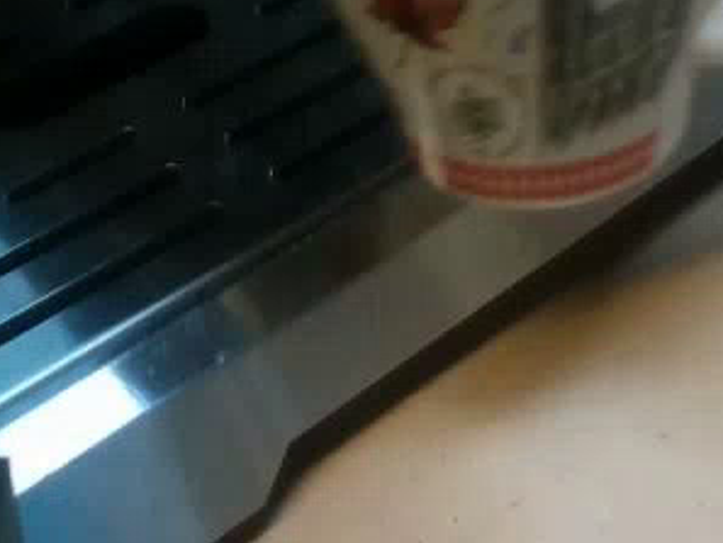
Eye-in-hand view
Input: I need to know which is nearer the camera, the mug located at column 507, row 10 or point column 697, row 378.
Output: The mug located at column 507, row 10.
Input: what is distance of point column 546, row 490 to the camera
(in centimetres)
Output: 30.1 cm.
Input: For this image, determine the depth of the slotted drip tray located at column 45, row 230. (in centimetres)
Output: 28.8 cm.
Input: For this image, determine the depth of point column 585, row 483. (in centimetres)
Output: 30.0 cm.
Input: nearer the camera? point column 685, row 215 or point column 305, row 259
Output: Point column 305, row 259.
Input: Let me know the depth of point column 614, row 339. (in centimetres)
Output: 32.5 cm.
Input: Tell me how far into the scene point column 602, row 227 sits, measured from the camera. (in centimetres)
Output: 34.2 cm.
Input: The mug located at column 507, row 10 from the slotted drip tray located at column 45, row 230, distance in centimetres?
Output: 12.0 cm.
